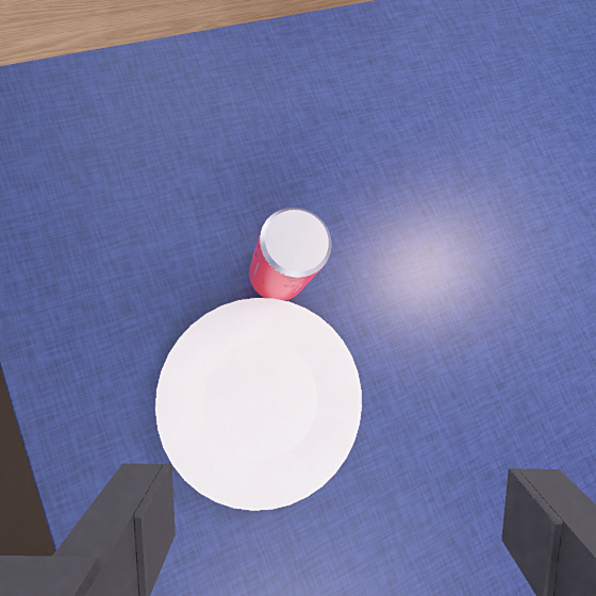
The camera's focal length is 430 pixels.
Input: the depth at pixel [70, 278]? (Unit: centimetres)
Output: 45.5
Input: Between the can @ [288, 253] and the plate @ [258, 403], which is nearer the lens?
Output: can
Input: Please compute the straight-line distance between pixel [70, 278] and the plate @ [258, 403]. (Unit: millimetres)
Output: 241
